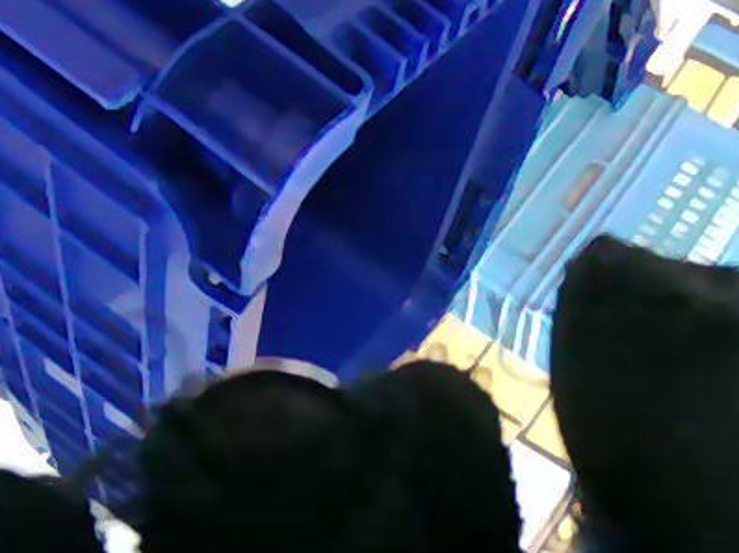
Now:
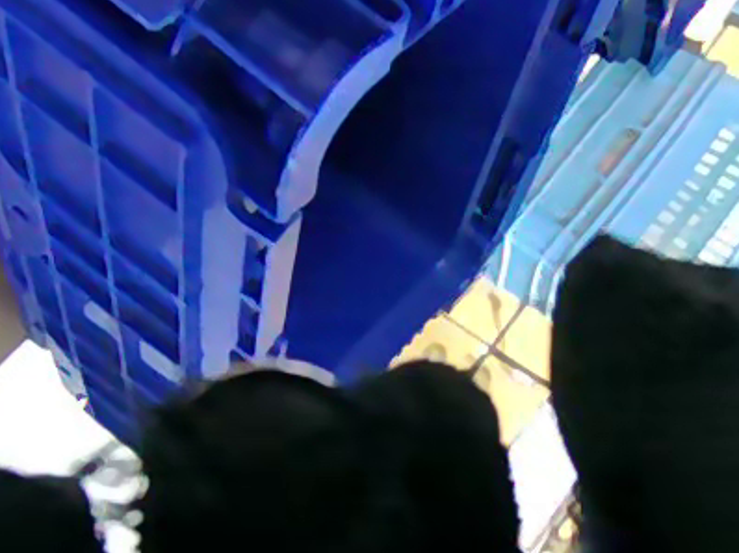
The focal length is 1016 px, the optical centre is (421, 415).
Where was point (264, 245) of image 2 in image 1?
[228, 315]
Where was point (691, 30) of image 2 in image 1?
[652, 66]
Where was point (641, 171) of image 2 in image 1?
[606, 205]
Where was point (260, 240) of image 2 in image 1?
[225, 310]
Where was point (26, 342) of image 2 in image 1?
out of view
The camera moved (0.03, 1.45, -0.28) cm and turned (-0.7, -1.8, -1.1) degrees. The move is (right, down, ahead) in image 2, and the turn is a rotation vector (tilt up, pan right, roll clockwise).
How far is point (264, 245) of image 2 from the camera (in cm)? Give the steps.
In image 1: (228, 315)
Lens distortion: small
Without the rotation = (228, 315) rotated by (0.7, 1.8, 1.1) degrees = (263, 300)
Disparity in y = 300 − 245 = 55 px
Pixels from centre = 300 − 415 = -115 px
Depth = (focal length × move down − pixels from centre × move ahead) ÷ disparity = (1016 × 1.45 − (-115) × (-0.28)) ÷ 55 = (1473.2 − 32.2) ÷ 55 = 1441 ÷ 55 = 26.2 cm
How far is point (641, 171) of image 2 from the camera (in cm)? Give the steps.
In image 1: (606, 205)
Lens distortion: small
Without the rotation = (606, 205) rotated by (0.7, 1.8, 1.1) degrees = (644, 195)
Disparity in y = 195 − 171 = 24 px
Pixels from centre = 195 − 415 = -220 px
Depth = (focal length × move down − pixels from centre × move ahead) ÷ disparity = (1016 × 1.45 − (-220) × (-0.28)) ÷ 24 = (1473.2 − 61.6) ÷ 24 = 1411.6 ÷ 24 = 58.8 cm
